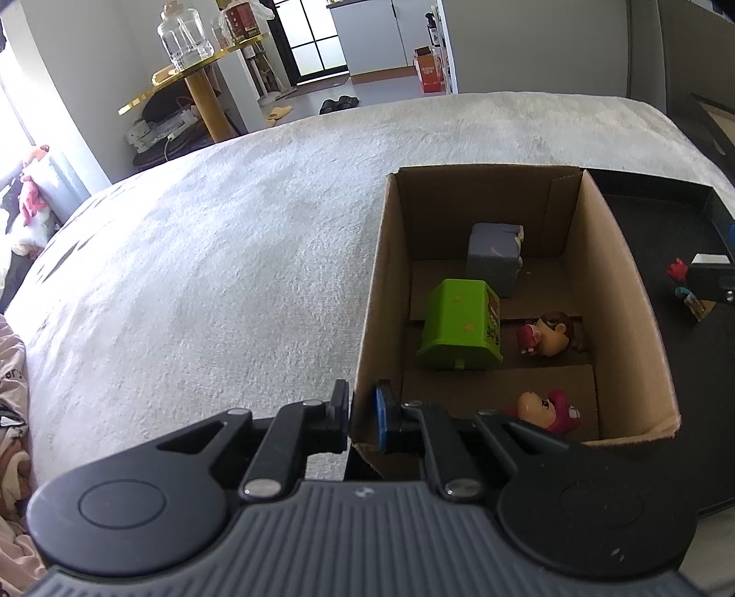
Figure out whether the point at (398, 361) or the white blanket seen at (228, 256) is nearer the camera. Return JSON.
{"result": "point at (398, 361)"}

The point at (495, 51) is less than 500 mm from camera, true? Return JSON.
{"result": false}

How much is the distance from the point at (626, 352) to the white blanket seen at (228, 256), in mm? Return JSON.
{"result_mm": 390}

